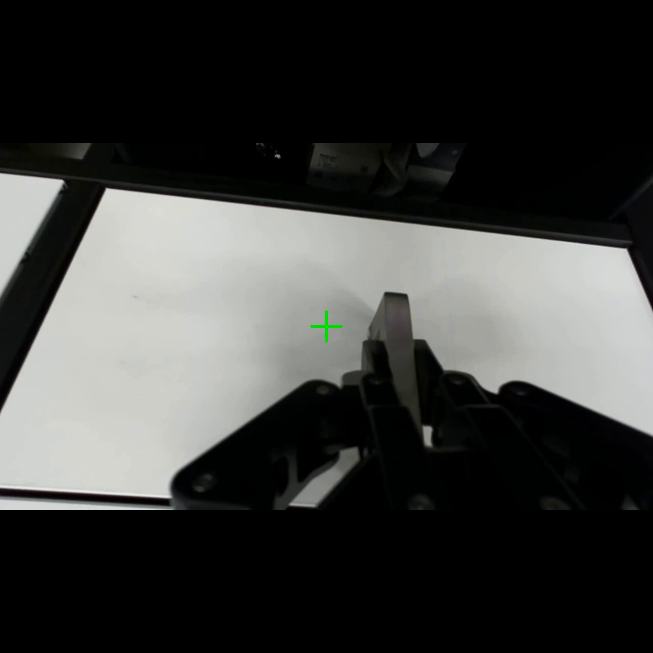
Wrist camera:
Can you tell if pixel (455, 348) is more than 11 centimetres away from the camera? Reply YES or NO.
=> YES.
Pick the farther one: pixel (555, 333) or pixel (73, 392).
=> Pixel (555, 333).
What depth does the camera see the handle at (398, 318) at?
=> 16.5 centimetres.
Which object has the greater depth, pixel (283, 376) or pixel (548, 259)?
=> Pixel (548, 259).
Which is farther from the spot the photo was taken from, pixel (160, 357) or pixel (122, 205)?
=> Pixel (122, 205).
